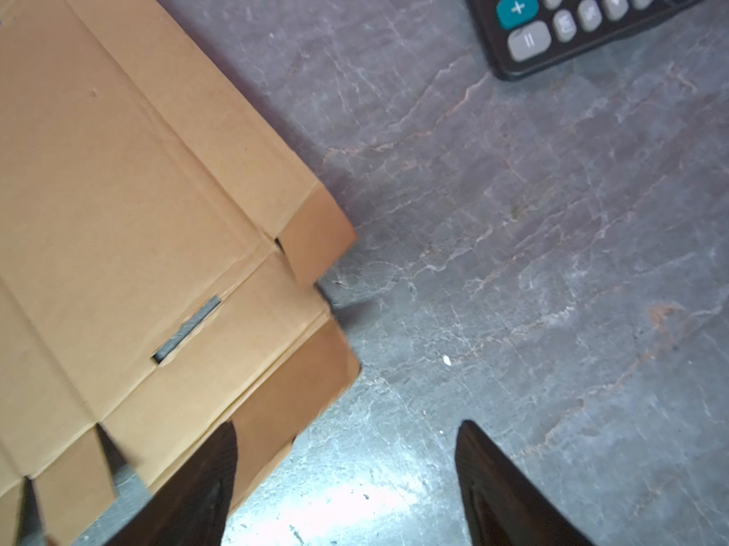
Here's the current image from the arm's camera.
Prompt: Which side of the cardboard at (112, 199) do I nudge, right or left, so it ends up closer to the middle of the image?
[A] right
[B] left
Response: B

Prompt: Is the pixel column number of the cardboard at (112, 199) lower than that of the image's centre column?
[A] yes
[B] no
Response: A

